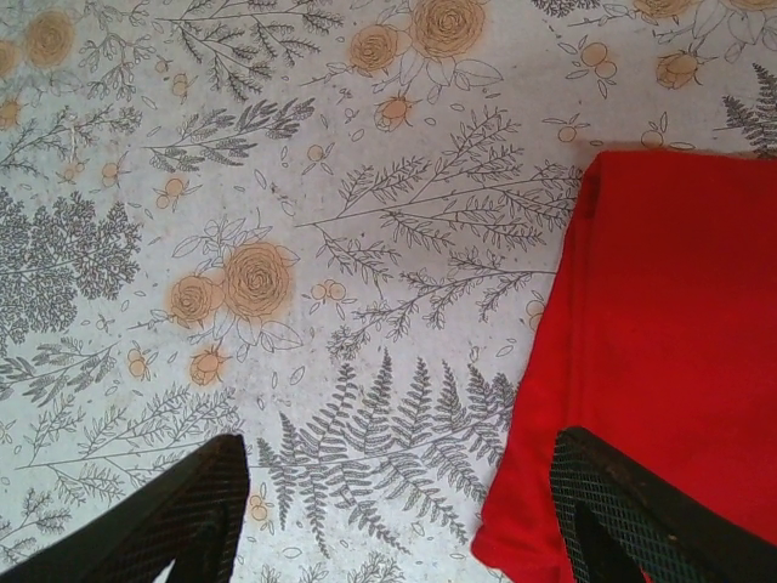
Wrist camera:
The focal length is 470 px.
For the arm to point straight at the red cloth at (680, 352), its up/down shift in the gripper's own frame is 4 centimetres down.
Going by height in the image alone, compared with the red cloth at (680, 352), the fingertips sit lower.
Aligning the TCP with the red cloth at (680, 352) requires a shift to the right.
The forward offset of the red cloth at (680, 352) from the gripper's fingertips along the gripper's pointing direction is 10 centimetres.
